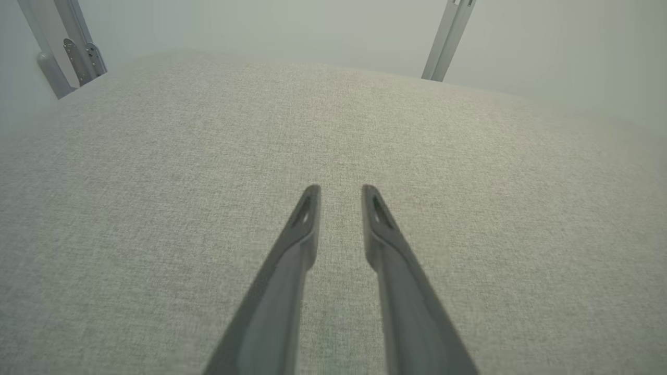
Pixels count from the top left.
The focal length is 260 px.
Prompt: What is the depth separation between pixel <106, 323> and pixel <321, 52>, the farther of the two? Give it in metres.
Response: 0.553 metres

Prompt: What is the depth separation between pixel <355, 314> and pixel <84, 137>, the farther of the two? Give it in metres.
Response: 0.060 metres

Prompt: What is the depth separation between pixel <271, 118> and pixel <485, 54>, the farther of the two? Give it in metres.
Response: 0.433 metres

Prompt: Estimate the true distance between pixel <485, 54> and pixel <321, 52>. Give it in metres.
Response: 0.453 metres

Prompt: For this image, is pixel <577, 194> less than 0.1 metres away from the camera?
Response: no

